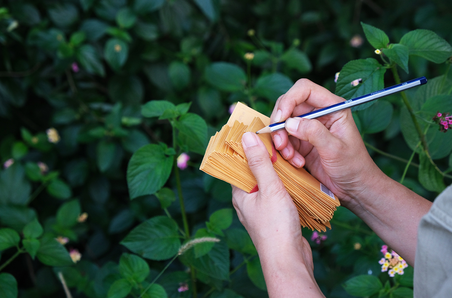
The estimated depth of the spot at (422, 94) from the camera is 48.5 cm.
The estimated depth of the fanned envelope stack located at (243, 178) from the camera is 41.1 cm.
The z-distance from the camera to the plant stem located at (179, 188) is 47.3 cm.
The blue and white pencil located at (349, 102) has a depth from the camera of 40.0 cm.
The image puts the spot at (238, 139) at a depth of 41.2 cm.
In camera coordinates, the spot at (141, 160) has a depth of 44.7 cm.
